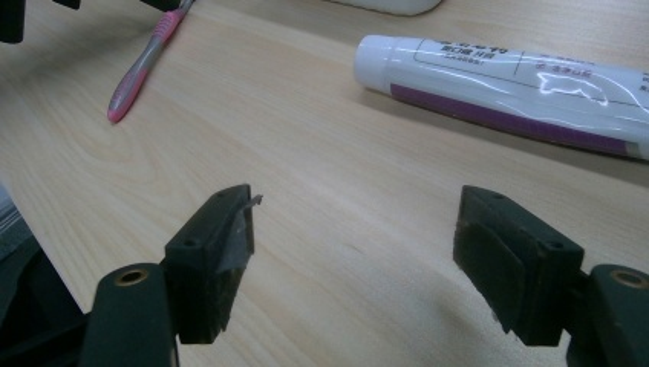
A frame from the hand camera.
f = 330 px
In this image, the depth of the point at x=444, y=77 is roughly 6.1 inches.
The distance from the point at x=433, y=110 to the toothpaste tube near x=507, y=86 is 1.5 inches.
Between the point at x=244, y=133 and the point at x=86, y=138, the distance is 4.7 inches.
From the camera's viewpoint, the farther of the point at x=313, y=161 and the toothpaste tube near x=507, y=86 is the point at x=313, y=161.
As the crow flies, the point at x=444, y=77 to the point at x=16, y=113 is 12.5 inches.
